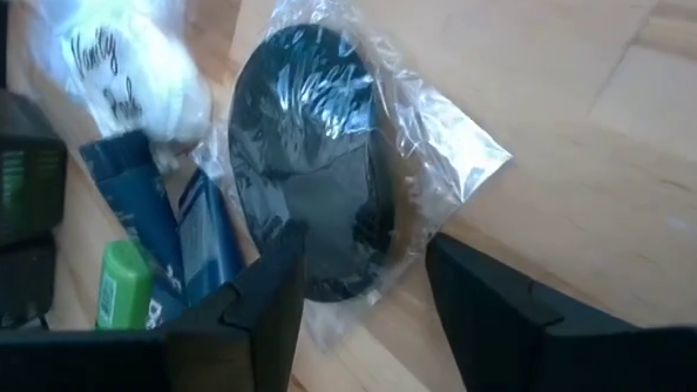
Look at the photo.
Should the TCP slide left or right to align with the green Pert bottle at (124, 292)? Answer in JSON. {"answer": "left"}
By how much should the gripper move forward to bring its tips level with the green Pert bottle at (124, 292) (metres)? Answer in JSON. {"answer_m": 0.08}
